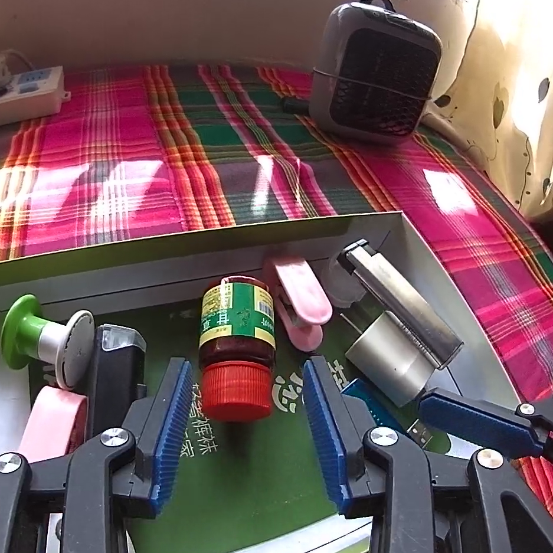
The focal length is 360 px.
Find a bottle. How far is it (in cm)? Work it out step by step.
Location: (237, 318)
Opposite edges: (237, 275), (237, 421)
Size in the image = 421 - 275 = 146 px
Real size: about 6.0 cm
Depth = focal length * real size / size in the image = 360 * 6.0 / 146 = 14.8 cm
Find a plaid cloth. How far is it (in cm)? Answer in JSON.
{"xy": [149, 150], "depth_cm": 26.5}
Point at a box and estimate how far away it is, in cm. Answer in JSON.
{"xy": [250, 526], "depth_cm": 12.0}
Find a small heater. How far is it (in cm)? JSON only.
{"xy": [378, 60], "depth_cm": 26.6}
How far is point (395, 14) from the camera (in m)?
0.25
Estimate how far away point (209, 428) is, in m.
0.14
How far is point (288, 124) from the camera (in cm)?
33.2
